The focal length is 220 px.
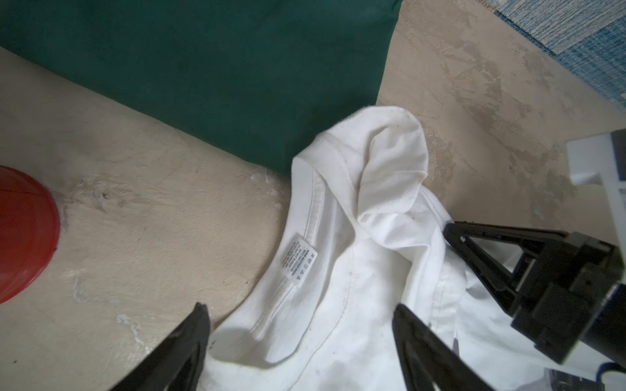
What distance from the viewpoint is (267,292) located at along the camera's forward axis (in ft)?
0.586

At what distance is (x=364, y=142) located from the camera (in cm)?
18.5

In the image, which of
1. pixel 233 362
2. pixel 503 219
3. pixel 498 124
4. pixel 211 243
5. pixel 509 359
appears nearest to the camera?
pixel 233 362

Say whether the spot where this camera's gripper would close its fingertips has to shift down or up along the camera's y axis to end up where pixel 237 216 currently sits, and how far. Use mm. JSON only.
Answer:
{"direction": "up", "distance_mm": 29}

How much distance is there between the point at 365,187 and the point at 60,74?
239 millimetres

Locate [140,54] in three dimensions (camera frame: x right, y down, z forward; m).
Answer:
(-0.119, -0.094, 0.162)

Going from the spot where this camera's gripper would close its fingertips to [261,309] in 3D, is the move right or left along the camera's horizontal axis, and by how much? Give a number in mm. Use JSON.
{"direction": "left", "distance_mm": 31}

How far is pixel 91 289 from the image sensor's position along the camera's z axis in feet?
0.517

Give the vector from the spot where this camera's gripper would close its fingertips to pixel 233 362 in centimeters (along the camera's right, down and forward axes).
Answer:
(-4.7, 6.3, 6.0)

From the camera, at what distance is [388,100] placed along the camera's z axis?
0.249 meters

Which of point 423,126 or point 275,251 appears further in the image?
point 423,126

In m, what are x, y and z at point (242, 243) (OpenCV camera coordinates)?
(-0.051, 0.044, 0.188)

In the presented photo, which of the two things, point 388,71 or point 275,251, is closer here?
point 275,251

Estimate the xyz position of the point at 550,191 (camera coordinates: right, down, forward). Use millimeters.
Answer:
(335, 2, 294)

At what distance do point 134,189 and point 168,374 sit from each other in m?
0.152

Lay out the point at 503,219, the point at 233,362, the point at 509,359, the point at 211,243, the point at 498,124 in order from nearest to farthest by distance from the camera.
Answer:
the point at 233,362 < the point at 211,243 < the point at 509,359 < the point at 503,219 < the point at 498,124

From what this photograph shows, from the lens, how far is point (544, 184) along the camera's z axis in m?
0.293

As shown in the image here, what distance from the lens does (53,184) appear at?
6.35 inches

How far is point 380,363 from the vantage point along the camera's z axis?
0.660 feet

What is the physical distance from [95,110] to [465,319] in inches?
15.08

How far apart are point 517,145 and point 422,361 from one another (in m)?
0.347

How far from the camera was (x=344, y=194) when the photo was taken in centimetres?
18.0

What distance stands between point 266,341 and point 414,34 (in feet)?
1.155

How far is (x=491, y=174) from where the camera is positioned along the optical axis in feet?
0.891

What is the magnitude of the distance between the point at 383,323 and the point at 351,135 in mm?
168

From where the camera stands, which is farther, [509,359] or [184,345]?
[509,359]

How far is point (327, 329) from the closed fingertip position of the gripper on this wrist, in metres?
0.121
